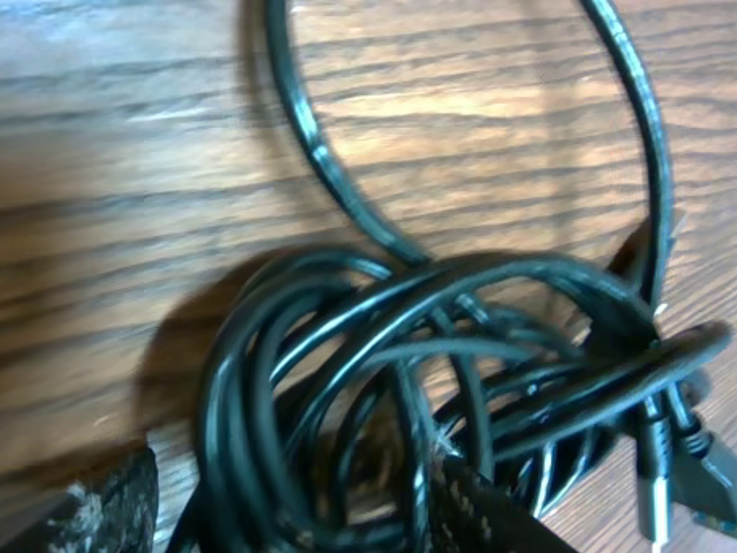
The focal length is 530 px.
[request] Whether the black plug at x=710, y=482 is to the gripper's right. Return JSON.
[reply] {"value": true}
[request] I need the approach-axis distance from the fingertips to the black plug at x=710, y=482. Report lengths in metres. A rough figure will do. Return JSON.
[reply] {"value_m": 0.02}
